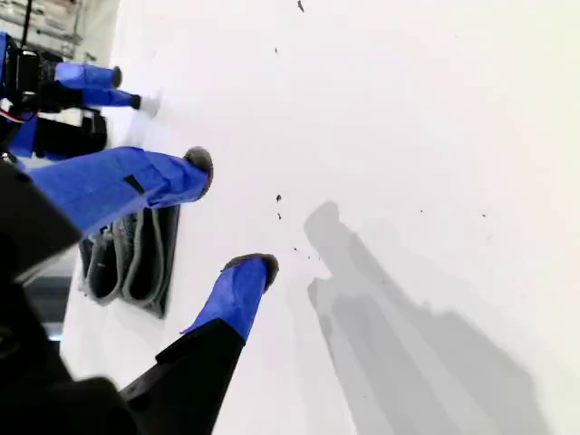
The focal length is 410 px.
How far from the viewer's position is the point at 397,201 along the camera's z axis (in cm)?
13.5

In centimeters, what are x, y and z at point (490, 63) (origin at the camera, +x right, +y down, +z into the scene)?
(5.6, -4.3, 11.7)

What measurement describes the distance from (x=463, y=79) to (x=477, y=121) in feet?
0.049

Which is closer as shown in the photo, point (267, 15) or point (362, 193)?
point (362, 193)

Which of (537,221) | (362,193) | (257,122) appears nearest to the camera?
(537,221)

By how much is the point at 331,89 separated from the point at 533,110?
0.080m

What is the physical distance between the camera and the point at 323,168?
16.4 cm

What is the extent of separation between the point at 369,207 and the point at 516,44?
64 mm

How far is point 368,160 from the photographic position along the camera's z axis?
0.482 ft

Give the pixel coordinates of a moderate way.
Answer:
(228, 215)

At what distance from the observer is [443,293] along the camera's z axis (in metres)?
0.118

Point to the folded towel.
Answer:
(127, 255)

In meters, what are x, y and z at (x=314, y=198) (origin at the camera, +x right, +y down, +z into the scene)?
(0.009, -0.008, 0.166)

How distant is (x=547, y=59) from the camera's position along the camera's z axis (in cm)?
10.5

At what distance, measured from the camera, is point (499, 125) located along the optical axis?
0.369ft

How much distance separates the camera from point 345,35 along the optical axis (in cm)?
16.5

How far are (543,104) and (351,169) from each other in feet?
0.212

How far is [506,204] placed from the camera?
10.8 centimetres

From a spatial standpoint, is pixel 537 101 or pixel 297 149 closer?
pixel 537 101
